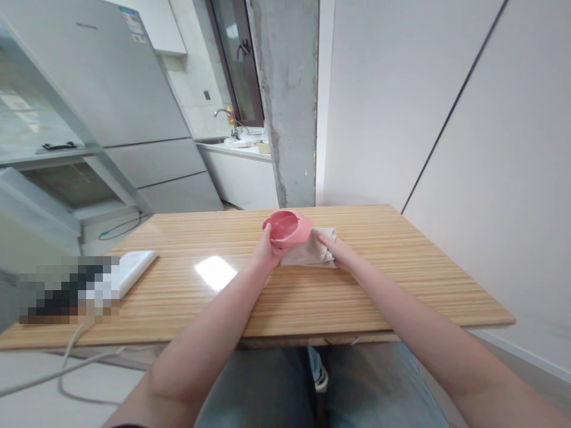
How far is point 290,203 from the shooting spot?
1.015 meters

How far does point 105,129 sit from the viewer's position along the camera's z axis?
1.100m

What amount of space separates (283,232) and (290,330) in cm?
24.7

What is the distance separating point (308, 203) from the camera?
901mm

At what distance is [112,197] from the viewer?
99.24 inches

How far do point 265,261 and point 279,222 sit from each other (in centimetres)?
13.9

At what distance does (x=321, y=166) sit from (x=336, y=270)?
547 millimetres

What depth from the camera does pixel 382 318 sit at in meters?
0.306

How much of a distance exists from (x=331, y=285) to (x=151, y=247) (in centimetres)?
48.1

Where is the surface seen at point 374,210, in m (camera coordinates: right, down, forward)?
(0.317, -0.017, 0.630)

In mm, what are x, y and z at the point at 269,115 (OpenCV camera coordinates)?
(-63, -519, 732)

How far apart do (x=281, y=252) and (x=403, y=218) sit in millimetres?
428

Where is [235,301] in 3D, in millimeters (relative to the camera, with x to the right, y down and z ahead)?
(-78, 183, 300)

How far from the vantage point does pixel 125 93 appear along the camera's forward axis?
106.9cm

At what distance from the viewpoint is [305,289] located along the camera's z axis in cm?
37.5

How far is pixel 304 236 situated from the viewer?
0.389 m

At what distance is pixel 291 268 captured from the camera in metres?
0.428
